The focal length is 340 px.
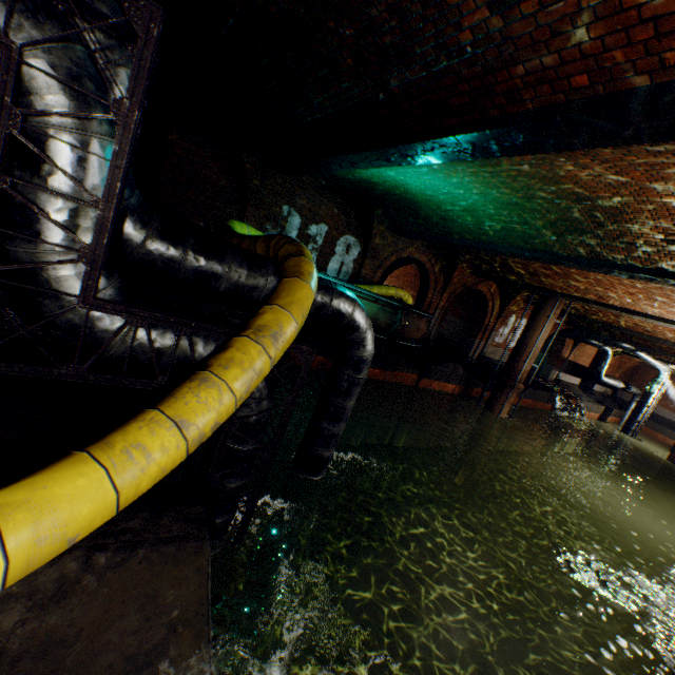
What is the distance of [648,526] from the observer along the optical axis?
20156 millimetres

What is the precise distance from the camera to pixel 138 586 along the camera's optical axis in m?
2.01

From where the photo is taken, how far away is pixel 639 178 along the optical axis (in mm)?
4270

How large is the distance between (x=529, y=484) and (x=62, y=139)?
77.8 feet

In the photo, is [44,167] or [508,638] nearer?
[44,167]

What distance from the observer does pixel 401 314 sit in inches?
402

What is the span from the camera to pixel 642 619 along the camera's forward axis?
37.6 feet

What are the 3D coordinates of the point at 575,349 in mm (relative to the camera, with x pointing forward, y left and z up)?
(24828, -17496, -892)

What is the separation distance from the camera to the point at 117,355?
2902 mm

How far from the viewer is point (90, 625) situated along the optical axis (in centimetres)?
181

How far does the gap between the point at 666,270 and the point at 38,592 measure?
29.5 feet

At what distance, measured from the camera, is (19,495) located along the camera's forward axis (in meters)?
1.49

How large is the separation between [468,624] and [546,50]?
482 inches

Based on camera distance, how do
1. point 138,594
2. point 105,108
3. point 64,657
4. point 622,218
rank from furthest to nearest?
point 622,218
point 105,108
point 138,594
point 64,657

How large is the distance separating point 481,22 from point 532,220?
5096 millimetres

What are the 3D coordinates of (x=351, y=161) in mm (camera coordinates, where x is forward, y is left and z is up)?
(6484, -274, 3374)

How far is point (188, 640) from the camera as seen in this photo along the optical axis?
1.96 metres

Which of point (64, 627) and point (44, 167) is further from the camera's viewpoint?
point (44, 167)

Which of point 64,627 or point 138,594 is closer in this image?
point 64,627

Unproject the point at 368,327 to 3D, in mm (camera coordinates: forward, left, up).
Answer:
(5371, -495, 159)

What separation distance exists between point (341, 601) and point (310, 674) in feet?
6.15

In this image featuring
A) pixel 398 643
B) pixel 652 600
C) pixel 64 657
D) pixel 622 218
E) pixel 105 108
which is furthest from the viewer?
pixel 652 600

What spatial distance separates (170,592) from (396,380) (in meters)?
12.8
